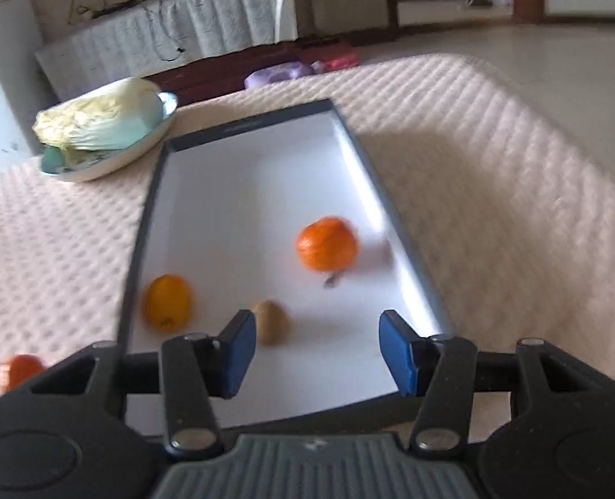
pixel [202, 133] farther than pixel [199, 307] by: 0.111 m.
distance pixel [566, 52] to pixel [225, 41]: 1.742 m.
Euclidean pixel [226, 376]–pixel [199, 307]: 0.181 m.
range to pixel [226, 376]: 0.100 m.
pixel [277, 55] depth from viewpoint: 1.647 m.
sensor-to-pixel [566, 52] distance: 1.710 m.
